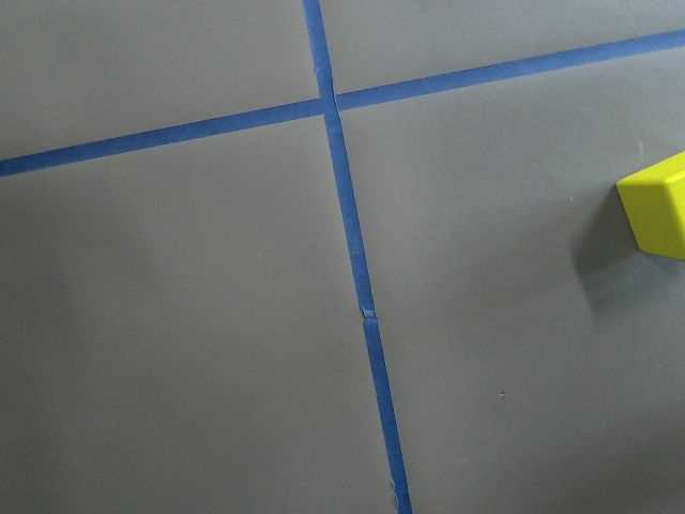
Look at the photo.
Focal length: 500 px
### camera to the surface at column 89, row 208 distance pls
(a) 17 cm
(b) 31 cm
(b)

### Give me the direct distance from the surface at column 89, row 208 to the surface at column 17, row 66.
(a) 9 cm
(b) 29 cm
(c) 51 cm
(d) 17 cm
(a)

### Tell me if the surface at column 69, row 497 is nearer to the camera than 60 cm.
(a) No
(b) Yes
(b)

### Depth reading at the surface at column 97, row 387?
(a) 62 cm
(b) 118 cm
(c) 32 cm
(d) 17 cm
(c)

